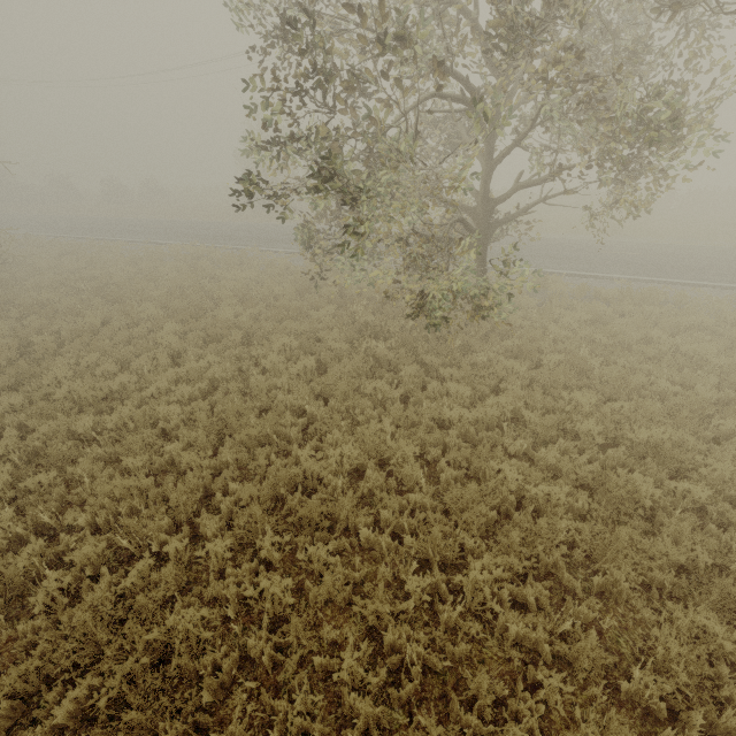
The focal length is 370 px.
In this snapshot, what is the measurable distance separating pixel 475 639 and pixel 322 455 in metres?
3.34

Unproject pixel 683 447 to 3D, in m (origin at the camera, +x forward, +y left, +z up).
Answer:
(6.26, -5.37, -1.36)

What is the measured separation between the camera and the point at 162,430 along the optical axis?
24.6ft

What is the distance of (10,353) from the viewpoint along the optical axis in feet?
31.6

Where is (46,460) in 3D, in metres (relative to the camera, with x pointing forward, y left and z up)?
(6.25, 5.46, -1.57)

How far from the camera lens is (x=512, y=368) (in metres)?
8.85

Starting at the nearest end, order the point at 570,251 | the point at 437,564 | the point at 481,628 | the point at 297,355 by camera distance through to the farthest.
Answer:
the point at 481,628
the point at 437,564
the point at 297,355
the point at 570,251

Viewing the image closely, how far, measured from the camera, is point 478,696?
3.69 m

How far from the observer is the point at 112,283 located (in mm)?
15312

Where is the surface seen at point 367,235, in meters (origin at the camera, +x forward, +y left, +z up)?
(6.32, 0.01, 2.28)

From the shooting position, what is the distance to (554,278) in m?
14.0

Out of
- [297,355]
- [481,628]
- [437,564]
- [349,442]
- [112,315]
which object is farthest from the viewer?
[112,315]

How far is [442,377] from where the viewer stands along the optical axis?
8555mm

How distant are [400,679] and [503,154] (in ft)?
32.2

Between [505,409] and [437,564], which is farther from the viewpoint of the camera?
[505,409]

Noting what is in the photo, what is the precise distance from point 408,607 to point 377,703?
901 mm

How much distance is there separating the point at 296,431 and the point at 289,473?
1.21m

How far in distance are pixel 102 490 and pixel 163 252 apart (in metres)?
17.3

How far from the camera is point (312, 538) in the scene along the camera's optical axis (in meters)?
5.30

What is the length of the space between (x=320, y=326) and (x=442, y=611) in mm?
7973

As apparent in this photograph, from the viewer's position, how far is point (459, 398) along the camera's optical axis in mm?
7801

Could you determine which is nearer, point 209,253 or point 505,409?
point 505,409

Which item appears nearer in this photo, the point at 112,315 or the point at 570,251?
the point at 112,315
